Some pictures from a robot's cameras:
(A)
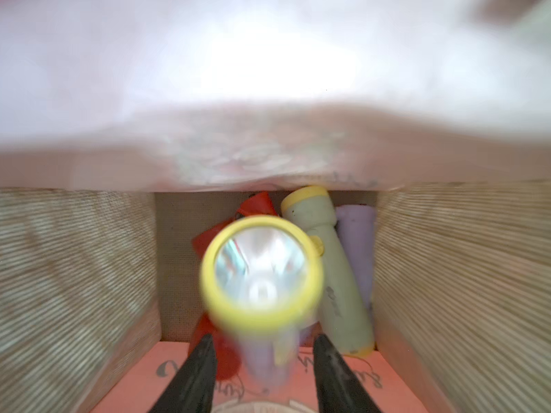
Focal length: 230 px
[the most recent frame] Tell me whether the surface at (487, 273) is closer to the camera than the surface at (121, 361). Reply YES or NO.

YES

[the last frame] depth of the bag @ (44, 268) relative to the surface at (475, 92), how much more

2.1 inches, approximately.

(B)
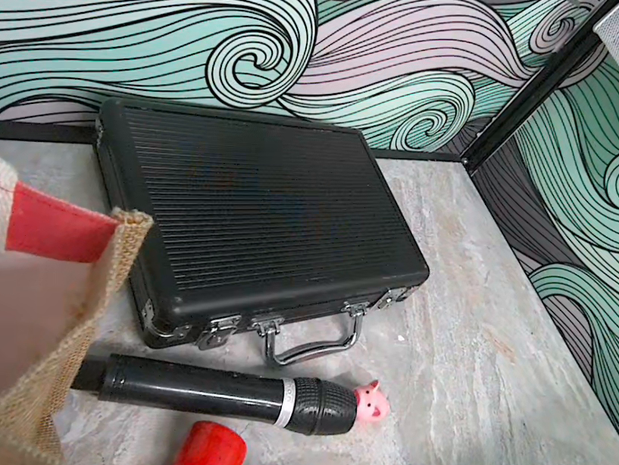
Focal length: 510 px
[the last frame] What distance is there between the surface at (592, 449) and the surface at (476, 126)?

19.8 inches

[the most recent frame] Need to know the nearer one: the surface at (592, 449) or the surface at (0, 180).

It's the surface at (0, 180).

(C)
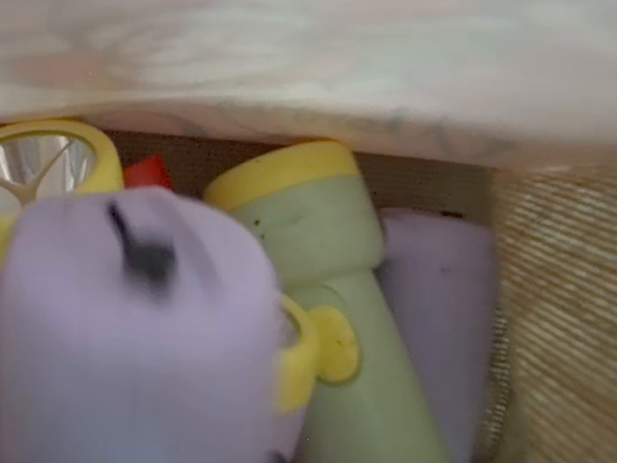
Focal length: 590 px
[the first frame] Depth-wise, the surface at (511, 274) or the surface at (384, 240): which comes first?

Going with the surface at (511, 274).

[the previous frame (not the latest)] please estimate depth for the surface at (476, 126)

33.3 inches, roughly.

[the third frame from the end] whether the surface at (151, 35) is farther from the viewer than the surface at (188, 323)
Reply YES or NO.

NO

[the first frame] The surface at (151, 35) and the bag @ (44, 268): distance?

I get 4.8 inches.

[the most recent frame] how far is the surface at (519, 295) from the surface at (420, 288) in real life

0.9 inches

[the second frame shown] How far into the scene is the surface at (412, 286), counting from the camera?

Roughly 21.5 inches.

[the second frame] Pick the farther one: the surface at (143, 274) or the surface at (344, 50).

The more distant is the surface at (344, 50).

